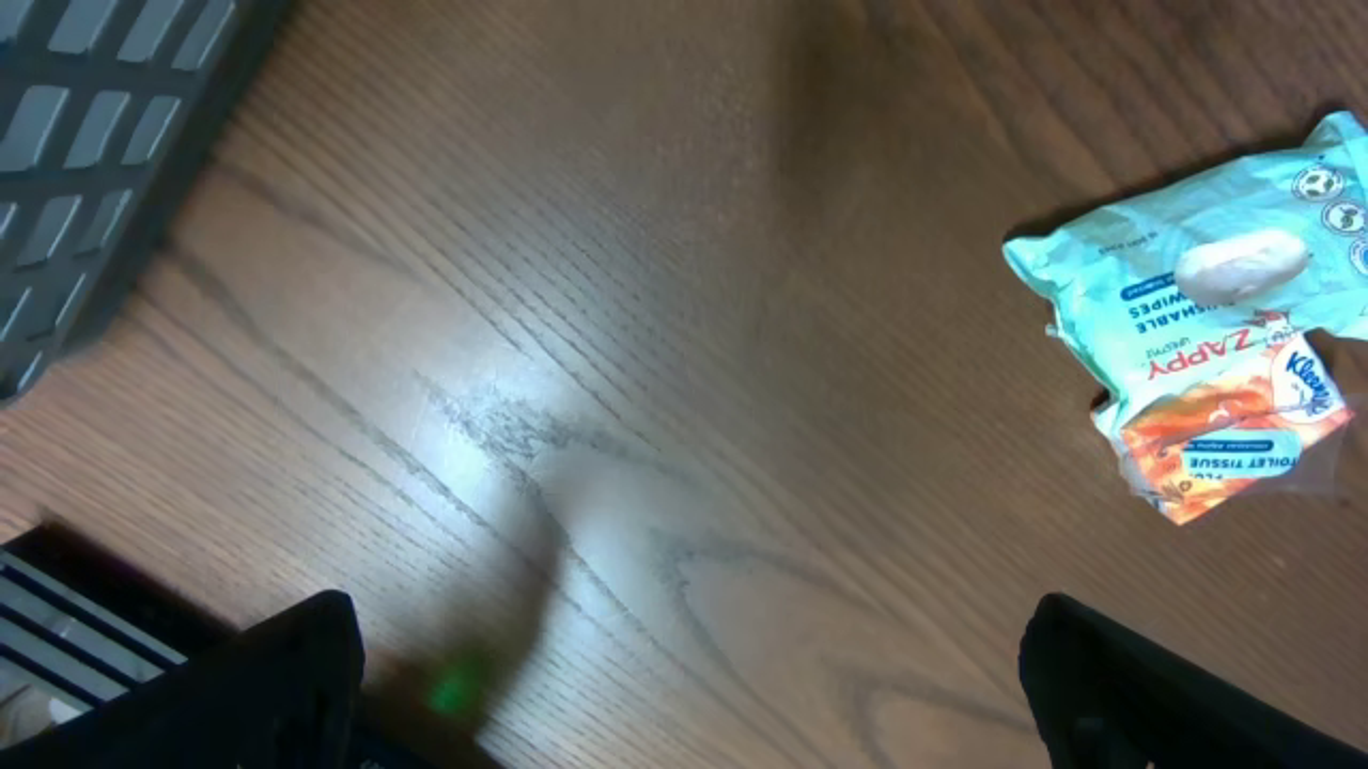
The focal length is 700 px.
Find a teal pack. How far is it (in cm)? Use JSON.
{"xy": [1198, 270], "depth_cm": 24.2}
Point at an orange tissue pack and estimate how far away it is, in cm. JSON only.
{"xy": [1227, 428], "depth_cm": 25.8}
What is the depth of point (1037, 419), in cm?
29.3
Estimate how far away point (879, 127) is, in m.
0.263
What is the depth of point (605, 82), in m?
0.262
